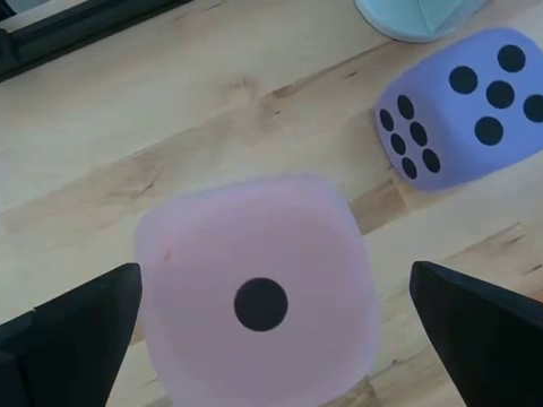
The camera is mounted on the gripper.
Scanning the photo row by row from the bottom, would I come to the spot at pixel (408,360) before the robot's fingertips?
yes
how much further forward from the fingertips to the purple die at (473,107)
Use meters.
0.119
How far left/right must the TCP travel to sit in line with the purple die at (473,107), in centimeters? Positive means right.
+11.8
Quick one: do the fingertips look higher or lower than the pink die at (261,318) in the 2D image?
higher
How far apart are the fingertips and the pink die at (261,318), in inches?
0.7
